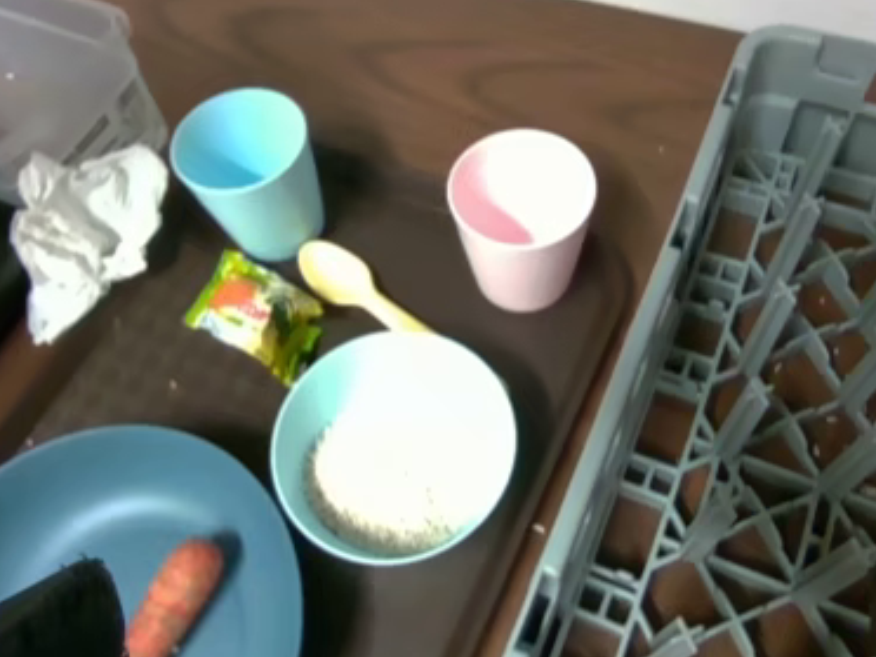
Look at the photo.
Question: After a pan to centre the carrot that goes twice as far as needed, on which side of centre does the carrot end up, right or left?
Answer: Right

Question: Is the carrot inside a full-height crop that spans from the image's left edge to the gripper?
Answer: Yes

